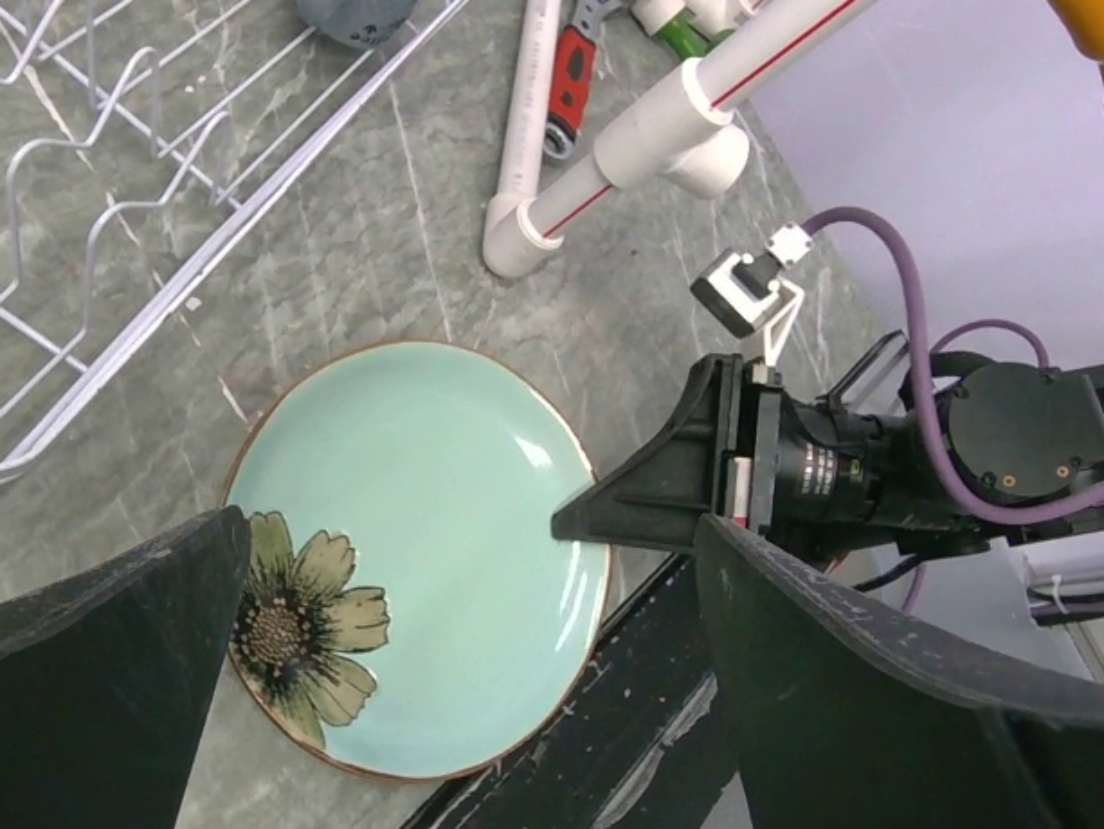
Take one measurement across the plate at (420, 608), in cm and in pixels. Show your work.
Actual size ≈ 19.6 cm
Opposite edges: (412, 342), (422, 778)
Apparent size = √((422 - 412)² + (778 - 342)²) = 436 px
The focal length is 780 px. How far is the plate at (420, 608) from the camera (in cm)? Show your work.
Depth = focal length · actual size / apparent size = 780 · 19.6 / 436 = 35.1 cm
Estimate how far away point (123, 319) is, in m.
0.345
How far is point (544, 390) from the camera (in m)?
0.476
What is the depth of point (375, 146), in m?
0.457
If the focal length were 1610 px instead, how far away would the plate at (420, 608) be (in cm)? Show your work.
Depth = focal length · actual size / apparent size = 1610 · 19.6 / 436 = 72.4 cm
